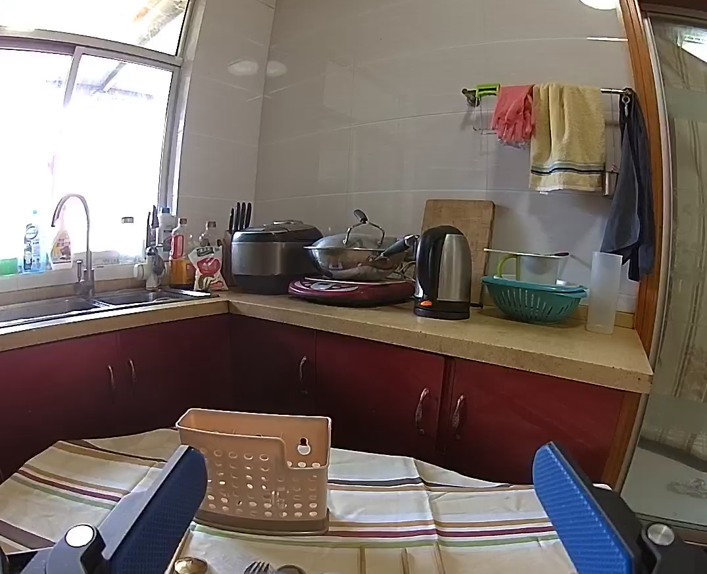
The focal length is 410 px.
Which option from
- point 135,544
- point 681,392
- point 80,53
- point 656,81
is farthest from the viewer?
point 80,53

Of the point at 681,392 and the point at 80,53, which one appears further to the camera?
the point at 80,53

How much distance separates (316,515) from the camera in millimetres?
442

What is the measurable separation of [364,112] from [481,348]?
1.205m

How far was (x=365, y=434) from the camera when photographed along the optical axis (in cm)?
92.1

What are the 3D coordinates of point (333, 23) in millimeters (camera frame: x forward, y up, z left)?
(1656, 1288, 108)

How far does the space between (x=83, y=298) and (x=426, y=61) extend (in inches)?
60.50

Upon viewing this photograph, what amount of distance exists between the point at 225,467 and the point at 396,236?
1.202 m

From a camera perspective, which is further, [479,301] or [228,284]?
[228,284]

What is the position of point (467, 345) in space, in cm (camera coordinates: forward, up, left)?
(76.4, -11.2, -22.3)

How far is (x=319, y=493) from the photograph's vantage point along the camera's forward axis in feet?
1.436

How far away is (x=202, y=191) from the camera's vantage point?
5.709 feet

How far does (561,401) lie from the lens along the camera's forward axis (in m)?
0.665

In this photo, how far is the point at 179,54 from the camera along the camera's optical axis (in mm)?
1619

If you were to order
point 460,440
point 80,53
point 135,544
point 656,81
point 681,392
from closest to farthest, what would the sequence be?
point 135,544 < point 460,440 < point 656,81 < point 681,392 < point 80,53

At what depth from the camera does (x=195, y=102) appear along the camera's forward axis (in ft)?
5.383

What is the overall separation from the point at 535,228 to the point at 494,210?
0.499 ft

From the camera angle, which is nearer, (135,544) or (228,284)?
(135,544)

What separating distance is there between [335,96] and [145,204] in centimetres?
96.1

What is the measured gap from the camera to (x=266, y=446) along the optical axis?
0.420 meters

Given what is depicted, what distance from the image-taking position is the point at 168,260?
1473 mm

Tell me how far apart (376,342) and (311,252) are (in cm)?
45.9

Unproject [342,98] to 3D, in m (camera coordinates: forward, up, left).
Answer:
(1.643, 0.833, 0.054)
